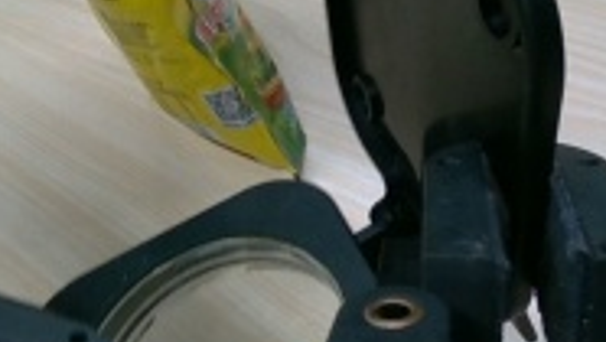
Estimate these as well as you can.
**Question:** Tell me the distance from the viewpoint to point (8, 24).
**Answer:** approx. 42.8 centimeters

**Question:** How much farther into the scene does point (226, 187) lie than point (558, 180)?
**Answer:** approx. 20.5 centimeters

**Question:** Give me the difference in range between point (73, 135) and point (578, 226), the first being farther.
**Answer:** approx. 26.8 centimeters

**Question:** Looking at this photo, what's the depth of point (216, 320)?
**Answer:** approx. 25.4 centimeters

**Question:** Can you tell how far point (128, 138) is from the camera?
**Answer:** approx. 33.2 centimeters

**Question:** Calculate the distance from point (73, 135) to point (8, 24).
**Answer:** approx. 12.0 centimeters

